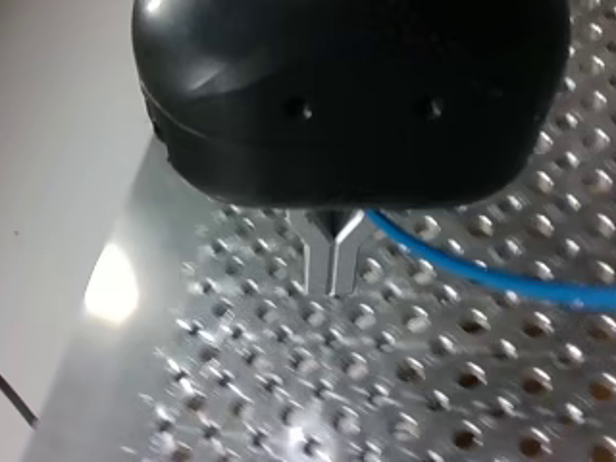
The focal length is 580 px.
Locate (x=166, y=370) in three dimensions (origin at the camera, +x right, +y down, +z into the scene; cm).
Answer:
(-5.9, 5.8, 23.9)

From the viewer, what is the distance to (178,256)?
0.27m

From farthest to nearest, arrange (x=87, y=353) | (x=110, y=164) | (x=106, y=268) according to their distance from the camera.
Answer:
1. (x=110, y=164)
2. (x=106, y=268)
3. (x=87, y=353)

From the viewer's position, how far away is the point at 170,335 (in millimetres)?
247

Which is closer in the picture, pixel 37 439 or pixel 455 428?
pixel 455 428

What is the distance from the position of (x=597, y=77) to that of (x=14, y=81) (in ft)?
5.42

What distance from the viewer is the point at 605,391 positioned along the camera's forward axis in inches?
7.40

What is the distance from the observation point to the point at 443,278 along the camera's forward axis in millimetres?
224

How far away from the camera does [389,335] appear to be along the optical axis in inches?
8.59

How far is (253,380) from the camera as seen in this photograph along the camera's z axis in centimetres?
22.6

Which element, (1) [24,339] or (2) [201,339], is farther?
(1) [24,339]

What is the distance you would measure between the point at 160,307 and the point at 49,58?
156.8 cm

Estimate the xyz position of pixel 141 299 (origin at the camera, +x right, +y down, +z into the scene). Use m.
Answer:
(-0.075, 0.031, 0.261)

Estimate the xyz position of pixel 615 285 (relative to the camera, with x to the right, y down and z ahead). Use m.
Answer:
(0.105, 0.019, 0.204)

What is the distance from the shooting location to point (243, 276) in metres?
0.25

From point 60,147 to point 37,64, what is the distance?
354 millimetres

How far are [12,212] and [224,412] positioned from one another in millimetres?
1282

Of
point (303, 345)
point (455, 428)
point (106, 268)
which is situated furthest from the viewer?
point (106, 268)

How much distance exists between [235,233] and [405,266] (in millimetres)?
80

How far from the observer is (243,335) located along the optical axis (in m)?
0.24

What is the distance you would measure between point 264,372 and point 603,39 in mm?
200

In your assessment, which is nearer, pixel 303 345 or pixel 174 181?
pixel 303 345

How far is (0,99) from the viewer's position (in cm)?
155.9
